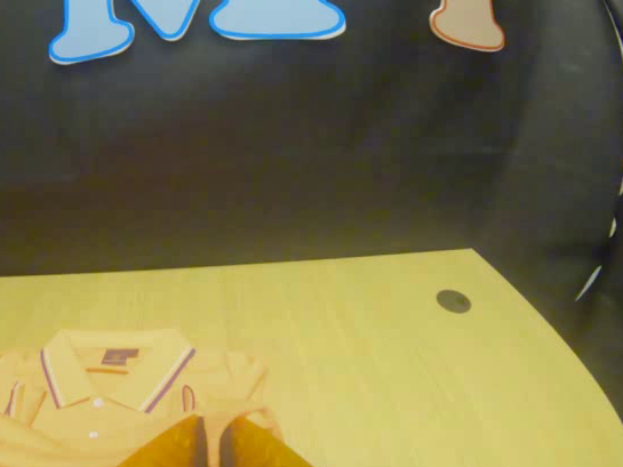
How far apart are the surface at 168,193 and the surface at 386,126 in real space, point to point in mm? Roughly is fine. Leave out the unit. 307
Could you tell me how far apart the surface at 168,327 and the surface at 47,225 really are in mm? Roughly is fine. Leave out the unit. 249
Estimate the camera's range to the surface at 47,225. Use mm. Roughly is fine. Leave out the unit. 420
